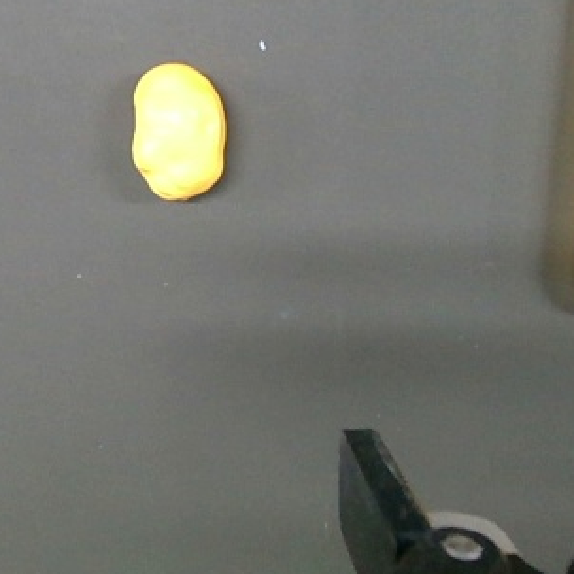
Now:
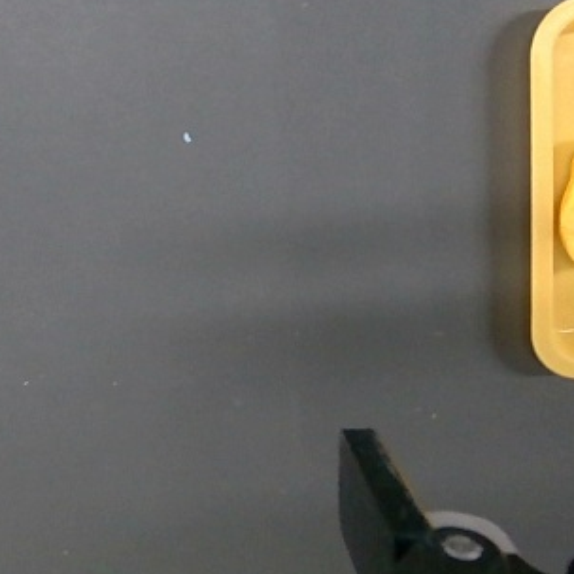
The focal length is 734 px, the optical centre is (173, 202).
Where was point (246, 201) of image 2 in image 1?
[314, 113]
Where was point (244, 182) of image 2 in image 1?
[314, 94]
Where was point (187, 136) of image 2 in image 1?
[263, 44]
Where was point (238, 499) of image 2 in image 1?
[275, 411]
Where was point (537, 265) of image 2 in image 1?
out of view
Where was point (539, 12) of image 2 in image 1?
out of view
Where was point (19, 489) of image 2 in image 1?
[62, 381]
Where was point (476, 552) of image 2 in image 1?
on the gripper
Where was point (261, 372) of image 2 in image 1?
[311, 287]
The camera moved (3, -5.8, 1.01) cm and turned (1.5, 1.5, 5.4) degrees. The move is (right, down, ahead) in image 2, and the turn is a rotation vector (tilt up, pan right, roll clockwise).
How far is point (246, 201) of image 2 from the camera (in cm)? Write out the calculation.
Match in image 1: (314, 113)
Lens distortion: small
Corrected for the turn = (314, 113) rotated by (-1.5, -1.5, -5.4) degrees = (286, 121)
Disparity in y = 121 - 201 = -80 px
Pixels from centre = 121 - 202 = -81 px
Depth = (focal length * move down - pixels from centre * move ahead) / disparity = (734 * (-5.8) - (-81) * 1.01) / (-80) = (-4257.2 - (-81.81)) / (-80) = -4175.39 / (-80) = 52.2 cm
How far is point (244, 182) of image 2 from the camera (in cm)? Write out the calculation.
Match in image 1: (314, 94)
Lens distortion: small
Corrected for the turn = (314, 94) rotated by (-1.5, -1.5, -5.4) degrees = (284, 102)
Disparity in y = 102 - 182 = -80 px
Pixels from centre = 102 - 202 = -100 px
Depth = (focal length * move down - pixels from centre * move ahead) / disparity = (734 * (-5.8) - (-100) * 1.01) / (-80) = (-4257.2 - (-101)) / (-80) = -4156.2 / (-80) = 52.0 cm
